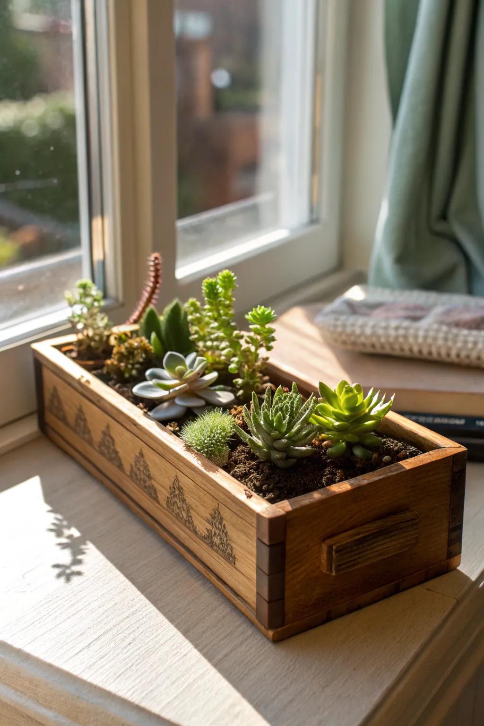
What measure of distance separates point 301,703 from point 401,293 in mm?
657

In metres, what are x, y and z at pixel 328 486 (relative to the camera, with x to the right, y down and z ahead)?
(0.07, 0.10, 0.60)

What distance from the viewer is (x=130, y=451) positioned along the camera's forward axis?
0.73 meters

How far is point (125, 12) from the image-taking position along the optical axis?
930 mm

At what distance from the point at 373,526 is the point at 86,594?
25cm

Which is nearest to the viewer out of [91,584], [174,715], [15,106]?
[174,715]

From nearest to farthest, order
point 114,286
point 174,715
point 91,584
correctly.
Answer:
point 174,715
point 91,584
point 114,286

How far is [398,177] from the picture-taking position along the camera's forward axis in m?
1.16

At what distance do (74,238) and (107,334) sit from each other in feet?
0.59

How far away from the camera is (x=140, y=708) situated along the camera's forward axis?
1.78ft

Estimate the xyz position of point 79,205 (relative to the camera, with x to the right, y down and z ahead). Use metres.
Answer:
(-0.21, -0.20, 0.99)

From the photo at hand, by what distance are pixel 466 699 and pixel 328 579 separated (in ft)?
0.80

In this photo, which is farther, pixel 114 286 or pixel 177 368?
pixel 114 286

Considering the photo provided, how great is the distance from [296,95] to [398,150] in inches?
10.4

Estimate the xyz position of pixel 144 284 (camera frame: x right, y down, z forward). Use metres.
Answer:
(-0.13, -0.11, 1.06)

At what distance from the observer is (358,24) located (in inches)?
52.7

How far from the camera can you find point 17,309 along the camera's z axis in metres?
0.94

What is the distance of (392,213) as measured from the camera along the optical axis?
1157 mm

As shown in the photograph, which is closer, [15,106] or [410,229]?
[15,106]

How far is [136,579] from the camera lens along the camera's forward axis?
26.7 inches

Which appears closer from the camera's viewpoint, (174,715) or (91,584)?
(174,715)

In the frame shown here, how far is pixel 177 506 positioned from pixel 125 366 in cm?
20

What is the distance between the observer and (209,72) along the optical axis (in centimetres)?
116
